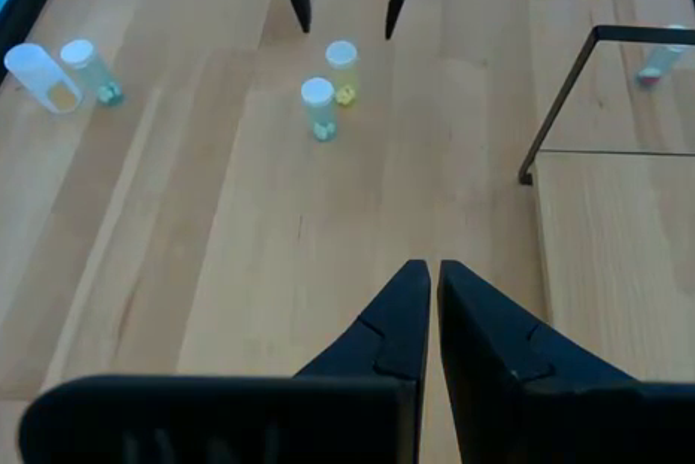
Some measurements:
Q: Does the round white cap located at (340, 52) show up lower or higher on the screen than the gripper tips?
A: Higher.
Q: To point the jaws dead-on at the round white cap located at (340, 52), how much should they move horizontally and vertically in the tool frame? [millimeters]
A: 53mm left, 32mm up.
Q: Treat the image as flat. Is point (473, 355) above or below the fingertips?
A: Below.
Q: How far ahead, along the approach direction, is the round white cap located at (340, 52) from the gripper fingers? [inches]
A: ~13.3in.
